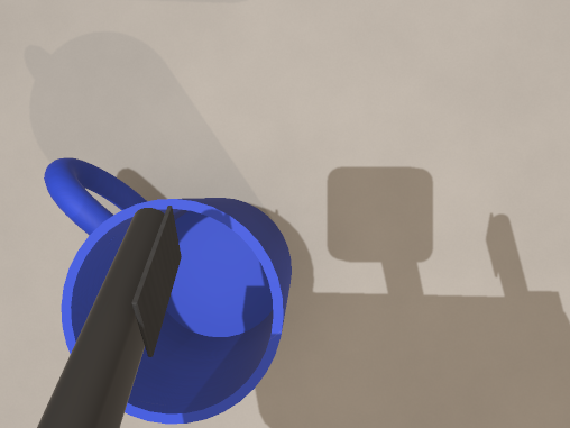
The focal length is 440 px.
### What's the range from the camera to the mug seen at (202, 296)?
The mug seen at (202, 296) has a depth from the camera of 205 mm.

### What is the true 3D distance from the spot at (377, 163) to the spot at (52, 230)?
Measured in 3D, the distance from the spot at (377, 163) to the spot at (52, 230) is 157 mm.

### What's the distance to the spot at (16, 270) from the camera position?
The distance between the camera and the spot at (16, 270) comes out to 213 mm.

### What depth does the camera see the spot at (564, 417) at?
Measured from the camera, the spot at (564, 417) is 203 mm away.

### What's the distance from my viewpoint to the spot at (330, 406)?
The range from the camera to the spot at (330, 406) is 208 mm.

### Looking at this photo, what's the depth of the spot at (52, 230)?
Looking through the camera, the spot at (52, 230) is about 211 mm away.

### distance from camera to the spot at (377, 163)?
In this image, the depth of the spot at (377, 163) is roughly 202 mm.

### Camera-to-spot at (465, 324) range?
The depth of the spot at (465, 324) is 204 mm.

